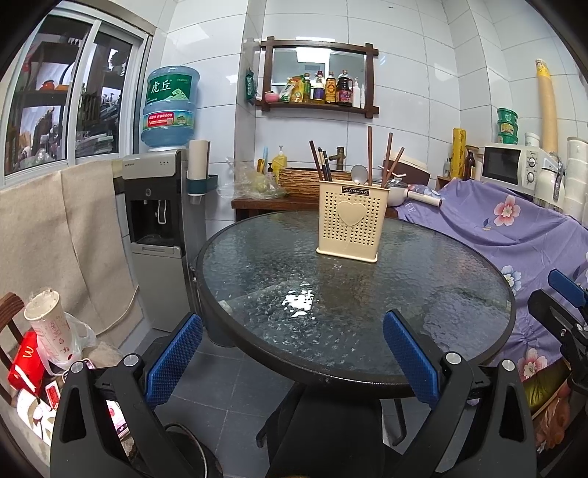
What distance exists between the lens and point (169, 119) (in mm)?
728

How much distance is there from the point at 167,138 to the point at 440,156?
1673mm

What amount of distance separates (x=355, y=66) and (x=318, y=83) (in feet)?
1.062

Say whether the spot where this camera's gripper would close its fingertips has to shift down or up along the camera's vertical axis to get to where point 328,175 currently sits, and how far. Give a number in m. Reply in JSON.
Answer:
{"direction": "up", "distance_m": 0.193}

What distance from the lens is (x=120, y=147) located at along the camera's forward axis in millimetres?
778

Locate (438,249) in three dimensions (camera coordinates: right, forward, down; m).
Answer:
(0.409, 0.542, 0.005)

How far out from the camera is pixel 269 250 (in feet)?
1.620

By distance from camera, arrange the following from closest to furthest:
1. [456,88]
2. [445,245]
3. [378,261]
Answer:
[378,261] < [445,245] < [456,88]

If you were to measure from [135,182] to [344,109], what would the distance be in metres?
1.208

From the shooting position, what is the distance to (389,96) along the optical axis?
3.778ft

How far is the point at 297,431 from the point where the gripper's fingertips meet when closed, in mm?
188

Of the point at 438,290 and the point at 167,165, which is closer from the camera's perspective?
the point at 438,290

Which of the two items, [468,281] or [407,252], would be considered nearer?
[468,281]

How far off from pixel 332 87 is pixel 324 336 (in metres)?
1.380

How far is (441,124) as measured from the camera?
46.18 inches

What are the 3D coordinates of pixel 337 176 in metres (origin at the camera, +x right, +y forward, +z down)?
(0.203, 1.007, -0.333)

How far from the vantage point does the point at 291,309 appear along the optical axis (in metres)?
0.306

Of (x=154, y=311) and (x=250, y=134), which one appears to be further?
(x=250, y=134)

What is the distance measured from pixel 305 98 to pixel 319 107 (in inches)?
4.02

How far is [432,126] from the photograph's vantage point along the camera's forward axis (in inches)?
46.94

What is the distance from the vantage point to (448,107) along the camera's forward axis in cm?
111.1

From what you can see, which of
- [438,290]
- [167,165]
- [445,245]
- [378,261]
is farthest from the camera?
[167,165]

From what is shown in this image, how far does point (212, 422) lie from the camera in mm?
645

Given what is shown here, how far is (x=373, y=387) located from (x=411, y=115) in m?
1.608

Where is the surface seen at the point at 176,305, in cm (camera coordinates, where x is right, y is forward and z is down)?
(-58.8, 99.8, 29.0)

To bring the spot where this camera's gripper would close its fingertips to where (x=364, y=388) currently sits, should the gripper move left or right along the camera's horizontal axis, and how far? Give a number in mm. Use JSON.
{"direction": "right", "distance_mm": 71}

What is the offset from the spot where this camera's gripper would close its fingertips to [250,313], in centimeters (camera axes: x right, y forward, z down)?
(-5.9, 16.3, 5.5)
